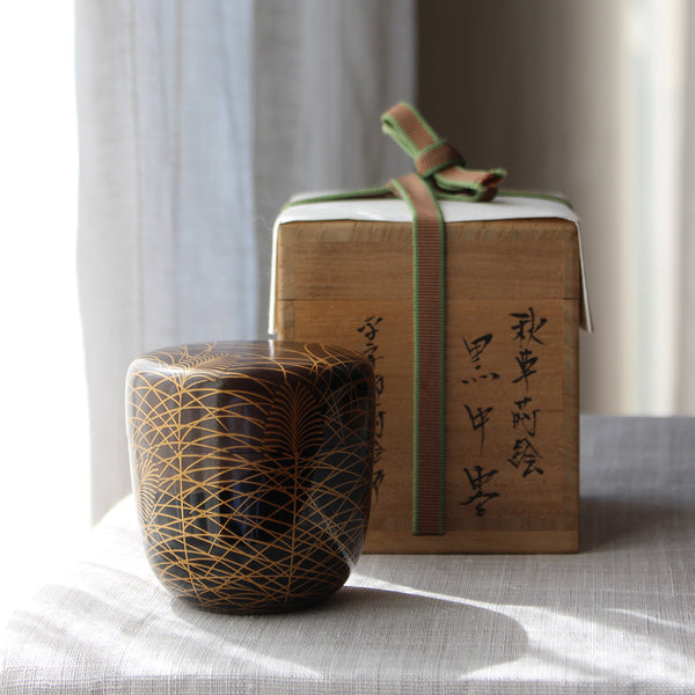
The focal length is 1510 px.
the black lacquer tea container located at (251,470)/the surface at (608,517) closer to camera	the black lacquer tea container located at (251,470)
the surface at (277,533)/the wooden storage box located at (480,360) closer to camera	the surface at (277,533)
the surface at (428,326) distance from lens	46.2 centimetres
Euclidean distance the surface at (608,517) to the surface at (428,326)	9.9 centimetres
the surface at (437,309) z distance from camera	46.1 centimetres
